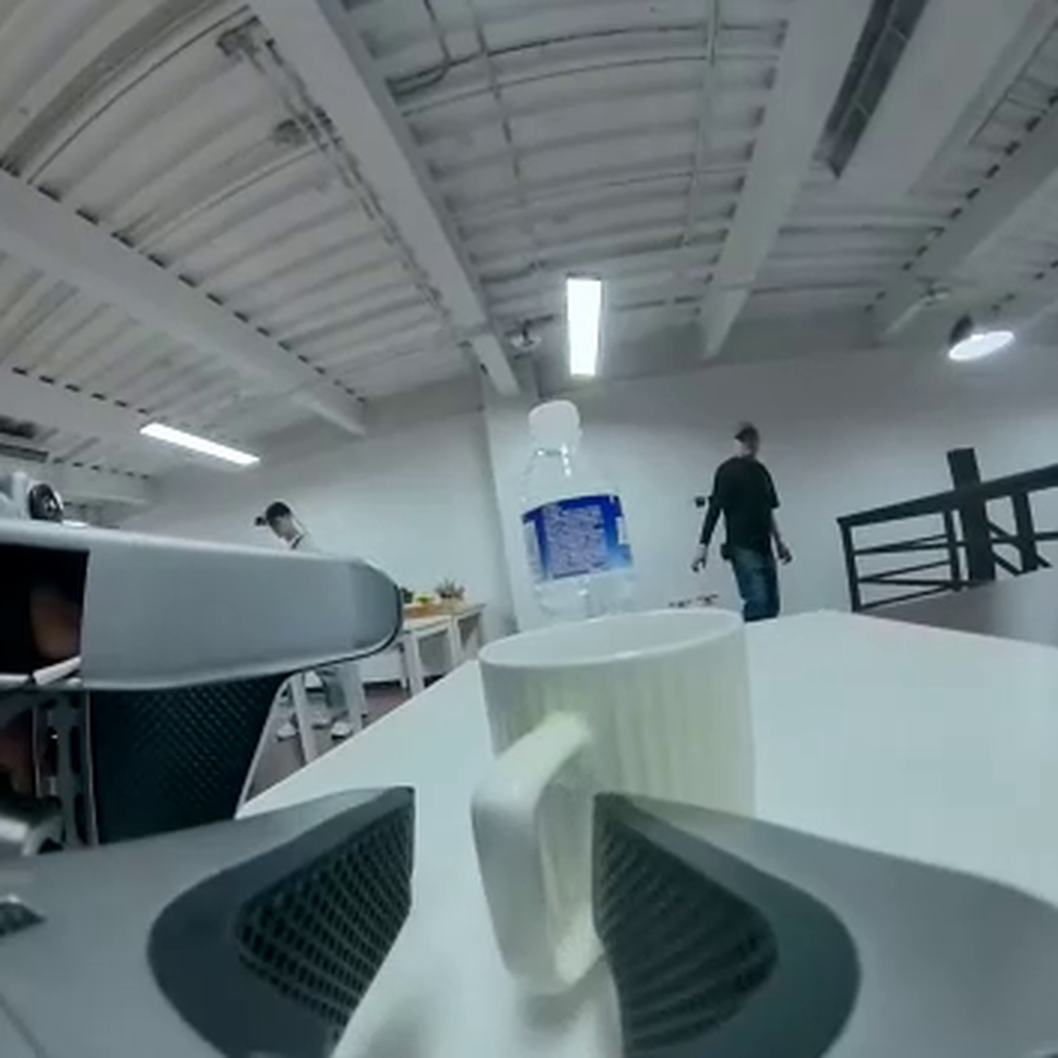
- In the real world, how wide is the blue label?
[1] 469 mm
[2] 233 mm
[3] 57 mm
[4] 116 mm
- [3]
